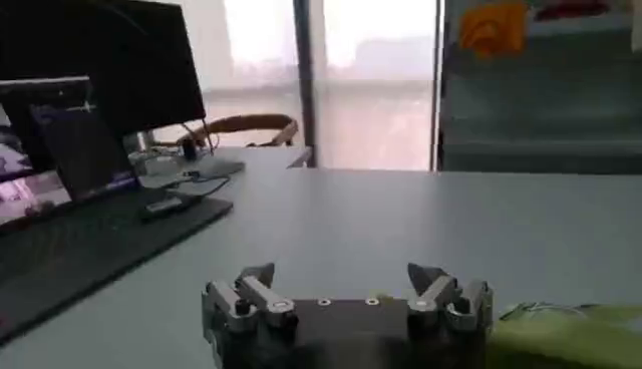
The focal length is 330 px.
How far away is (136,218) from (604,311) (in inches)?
23.43

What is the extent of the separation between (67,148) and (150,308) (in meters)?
0.409

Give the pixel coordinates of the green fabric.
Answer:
(567, 331)

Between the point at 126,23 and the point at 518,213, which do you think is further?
the point at 126,23

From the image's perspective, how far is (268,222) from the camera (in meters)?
0.509

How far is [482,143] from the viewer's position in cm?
110.7

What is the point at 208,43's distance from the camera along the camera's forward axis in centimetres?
193.4

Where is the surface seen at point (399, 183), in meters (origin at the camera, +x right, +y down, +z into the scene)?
(0.146, -0.009, 0.625)

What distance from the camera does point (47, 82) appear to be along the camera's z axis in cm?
57.2

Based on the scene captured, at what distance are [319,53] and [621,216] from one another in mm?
1569

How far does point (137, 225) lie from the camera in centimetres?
50.2

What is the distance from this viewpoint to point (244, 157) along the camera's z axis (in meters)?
0.888

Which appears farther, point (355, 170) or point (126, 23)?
point (126, 23)

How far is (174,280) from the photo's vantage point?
1.245 feet

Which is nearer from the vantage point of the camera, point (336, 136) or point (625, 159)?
point (625, 159)

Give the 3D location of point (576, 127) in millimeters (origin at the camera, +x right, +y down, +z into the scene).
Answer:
(927, -222, 1196)

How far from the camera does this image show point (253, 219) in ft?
1.707

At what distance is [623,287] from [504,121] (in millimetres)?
1198
